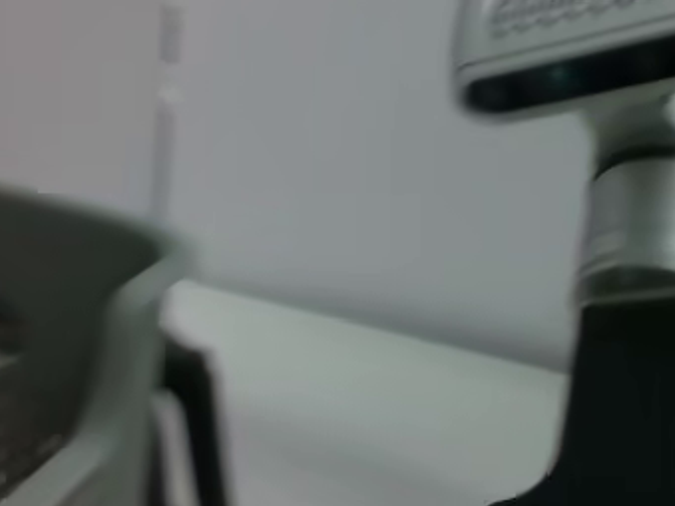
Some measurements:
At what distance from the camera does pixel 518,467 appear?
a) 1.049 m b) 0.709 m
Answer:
b)
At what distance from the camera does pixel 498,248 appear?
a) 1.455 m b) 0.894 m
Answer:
b)
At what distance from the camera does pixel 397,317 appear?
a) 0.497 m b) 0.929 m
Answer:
b)
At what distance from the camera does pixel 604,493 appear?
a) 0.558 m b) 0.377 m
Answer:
b)
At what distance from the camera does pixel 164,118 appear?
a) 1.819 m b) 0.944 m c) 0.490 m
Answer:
b)
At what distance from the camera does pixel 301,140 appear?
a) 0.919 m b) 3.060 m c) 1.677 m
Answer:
a)
